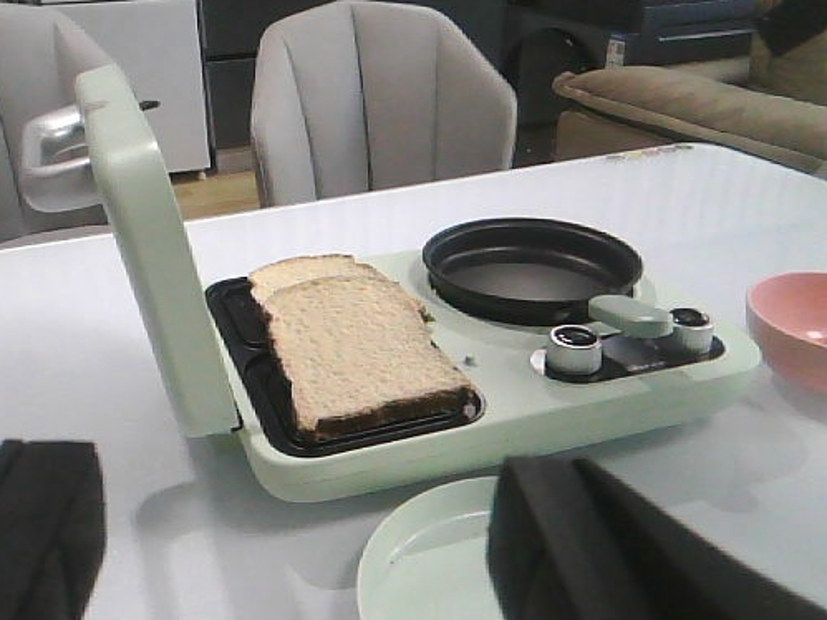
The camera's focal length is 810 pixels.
(1) Of right or left, which half of the picture contains the pink bowl located at (784, 302)?
A) left
B) right
Solution: B) right
(2) Suppose a sheet of paper hides the photo's right half. Would most of the lid be hidden?
A) no
B) yes
Solution: A) no
